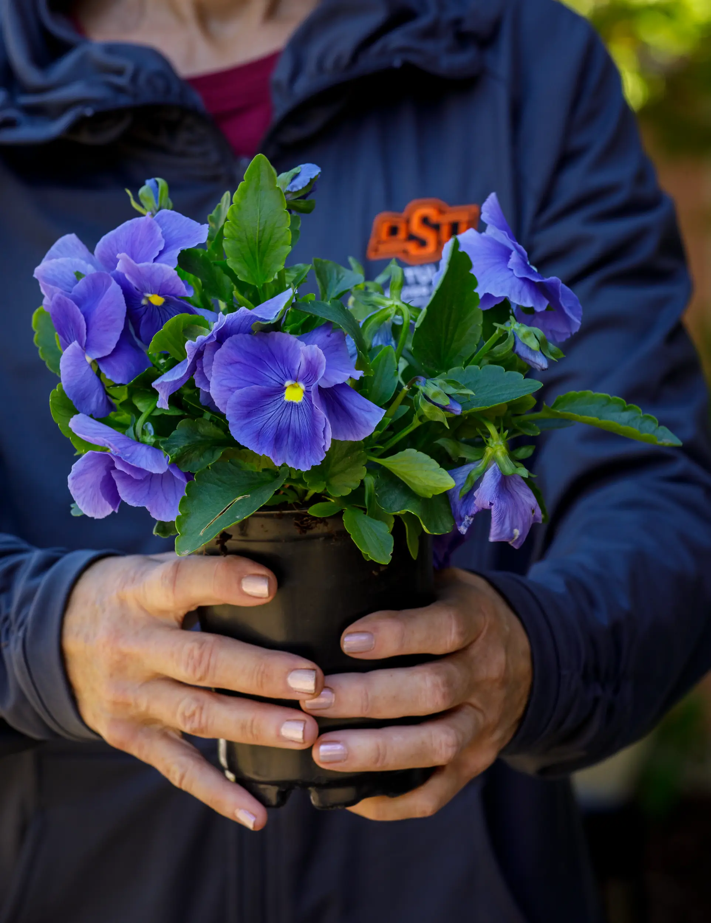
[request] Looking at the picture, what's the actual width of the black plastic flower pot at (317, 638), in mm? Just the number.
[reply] 91
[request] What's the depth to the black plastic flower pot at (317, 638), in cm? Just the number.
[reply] 59.0
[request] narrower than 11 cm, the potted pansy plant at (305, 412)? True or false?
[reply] False.
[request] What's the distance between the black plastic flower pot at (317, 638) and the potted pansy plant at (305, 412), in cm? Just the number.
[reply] 11.6
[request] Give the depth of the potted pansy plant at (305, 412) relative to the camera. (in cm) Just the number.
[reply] 51.7
